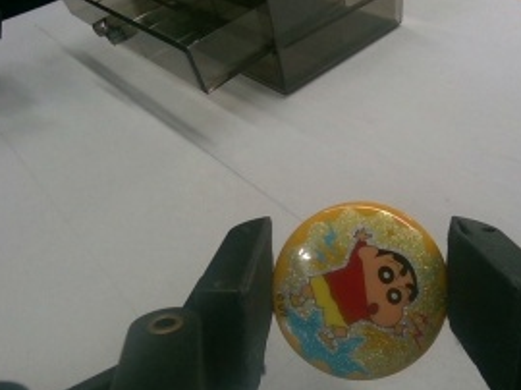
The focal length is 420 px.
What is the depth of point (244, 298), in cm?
7.4
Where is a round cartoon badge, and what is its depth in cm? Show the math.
Location: (359, 275)
Edge pixels: (359, 203), (359, 379)
Apparent size = 379 - 203 = 176 px
Actual size ~ 3.7 cm
Depth = focal length * actual size / apparent size = 420 * 3.7 / 176 = 8.8 cm
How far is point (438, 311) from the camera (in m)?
0.091
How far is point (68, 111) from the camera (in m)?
0.331
